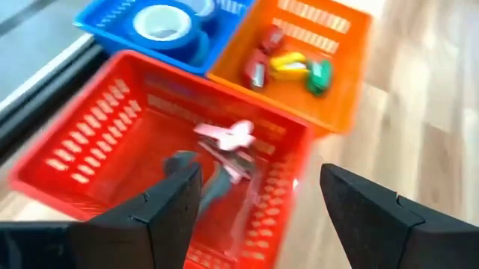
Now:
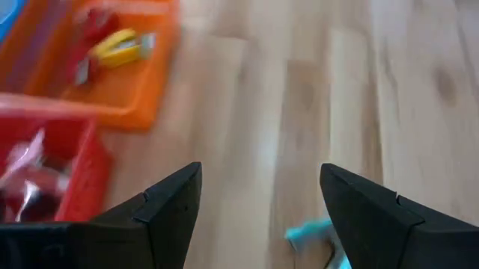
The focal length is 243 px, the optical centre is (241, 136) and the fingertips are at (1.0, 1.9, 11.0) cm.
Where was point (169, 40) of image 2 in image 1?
[341, 78]
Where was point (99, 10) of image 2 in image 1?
[275, 28]
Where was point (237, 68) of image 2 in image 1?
[382, 113]
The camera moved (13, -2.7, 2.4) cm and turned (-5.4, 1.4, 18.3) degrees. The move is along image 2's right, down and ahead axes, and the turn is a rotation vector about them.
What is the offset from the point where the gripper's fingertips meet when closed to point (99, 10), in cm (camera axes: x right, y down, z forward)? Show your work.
Match in image 1: (275, 28)
Lens distortion: small
Corrected for the turn = (275, 28) rotated by (5.4, -1.4, -18.3) degrees = (230, -5)
Parallax in x = 230 - 99 = 131 px
Pixels from centre = 230 - 241 = -11 px
Depth = (focal length · move right - pixels from centre · move ahead) / parallax = (243 · 13 - (-11) · 2.4) / 131 = (3159 - (-26.4)) / 131 = 3185.4 / 131 = 24.3 cm
Right of the camera ≈ -14.4 cm
Down from the camera ≈ -12.7 cm
Offset = (right, down, depth) - fingertips = (-14.4, -12.7, 24.3) - (1.0, 1.9, 11.0) = (-15.4, -14.6, 13.3) cm
If I closed now, would that point be between the fingertips? no
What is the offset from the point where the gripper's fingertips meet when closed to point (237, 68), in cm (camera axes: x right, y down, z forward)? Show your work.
Match in image 1: (382, 113)
Lens distortion: small
Corrected for the turn = (382, 113) rotated by (5.4, -1.4, -18.3) degrees = (359, 48)
Parallax in x = 359 - 237 = 122 px
Pixels from centre = 359 - 241 = 118 px
Depth = (focal length · move right - pixels from centre · move ahead) / parallax = (243 · 13 - 118 · 2.4) / 122 = (3159 - 283.2) / 122 = 2875.8 / 122 = 23.6 cm
Right of the camera = (x - centre x) · depth / focal length = (237 - 241) · 23.6 / 243 = -0.4 cm
Down from the camera = (y - centre y) · depth / focal length = (68 - 136) · 23.6 / 243 = -6.6 cm
Offset = (right, down, depth) - fingertips = (-0.4, -6.6, 23.6) - (1.0, 1.9, 11.0) = (-1.4, -8.5, 12.6) cm
If I closed now, would that point be between the fingertips? no
